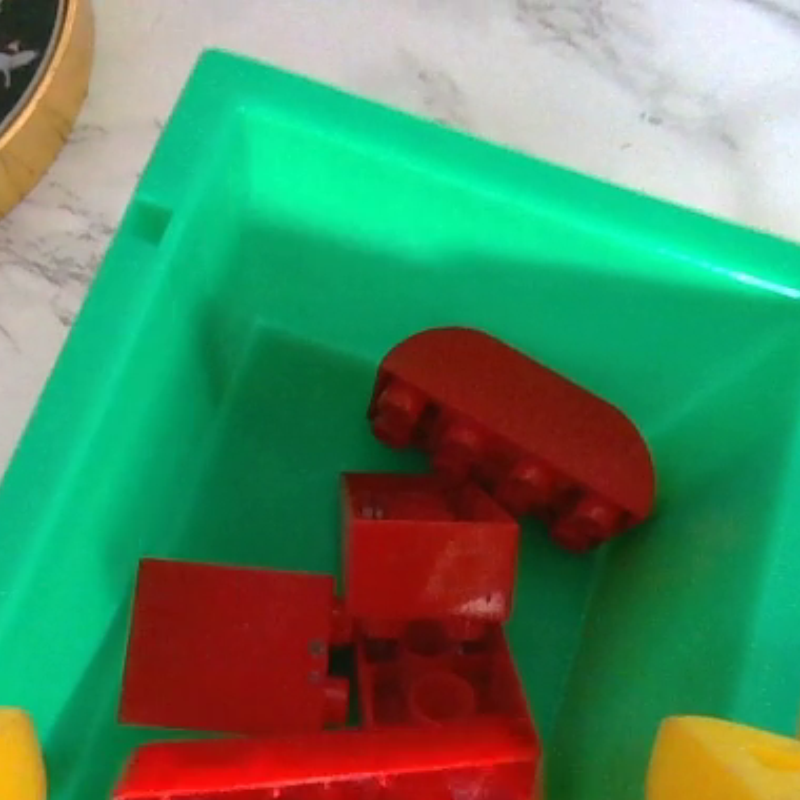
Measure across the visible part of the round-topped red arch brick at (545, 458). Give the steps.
Physical size: about 6.3 cm
Endpoints: (381, 363), (647, 517)
Size in the image = sqrt((647 - 381)^2 + (517 - 363)^2) = 307 px
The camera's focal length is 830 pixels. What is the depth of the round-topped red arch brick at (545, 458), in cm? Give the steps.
Depth = focal length * physical size / size in the image = 830 * 6.3 / 307 = 17.0 cm
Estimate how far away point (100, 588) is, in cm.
15.5
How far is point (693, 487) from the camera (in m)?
0.160
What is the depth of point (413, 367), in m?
0.174
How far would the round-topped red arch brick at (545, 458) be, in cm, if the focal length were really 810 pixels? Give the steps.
Depth = focal length * physical size / size in the image = 810 * 6.3 / 307 = 16.6 cm
